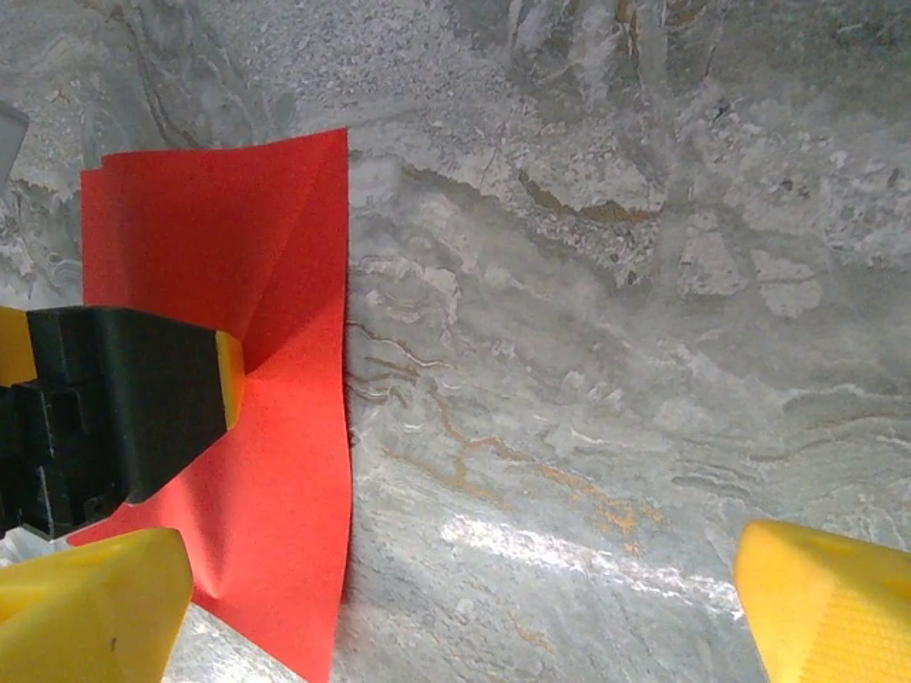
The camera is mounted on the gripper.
Relative to the gripper's current aim, how far over and up or down is the red paper sheet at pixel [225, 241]? -> 95 mm to the left, then 13 mm up
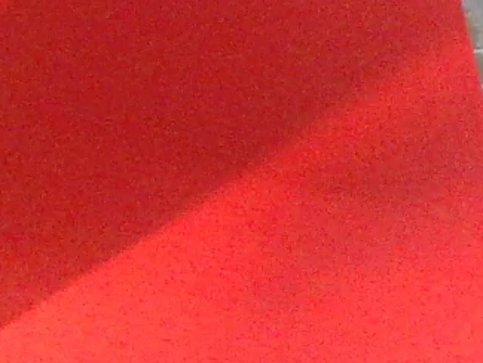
Relative to the gripper's current aim, how far over and up or down is the red paper sheet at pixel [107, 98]? -> 15 mm to the left, then 36 mm up
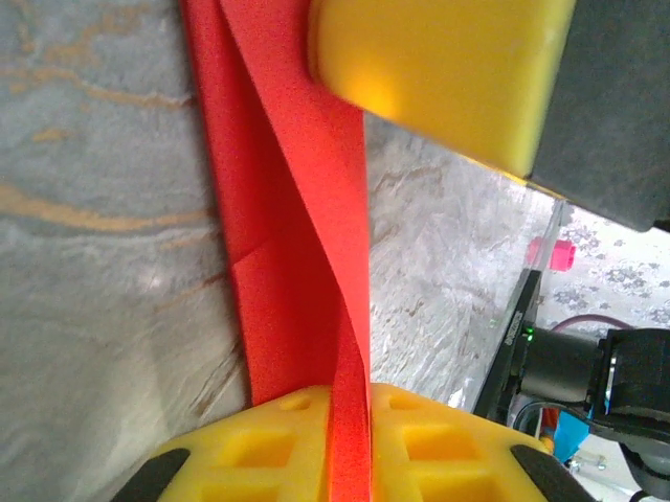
Relative to the gripper's current aim, how far over and up or down is the red paper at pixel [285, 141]? -> 11 mm to the left, then 58 mm up
